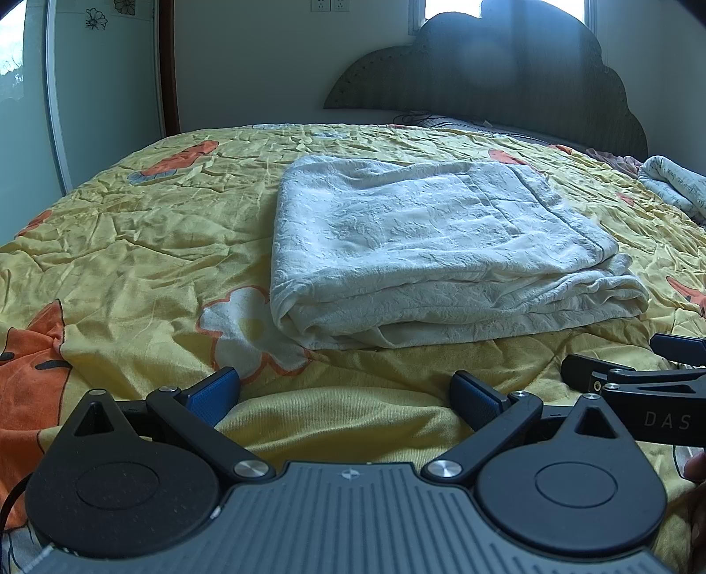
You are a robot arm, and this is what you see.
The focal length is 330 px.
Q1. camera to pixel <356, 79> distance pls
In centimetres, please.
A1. 121.4 centimetres

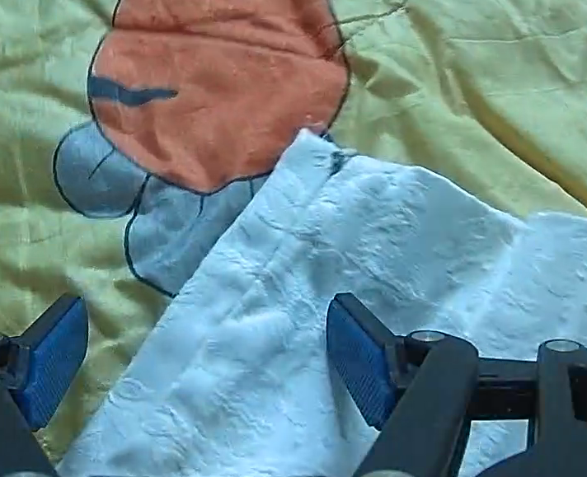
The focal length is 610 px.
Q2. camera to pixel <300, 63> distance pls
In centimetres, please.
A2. 18.5 centimetres

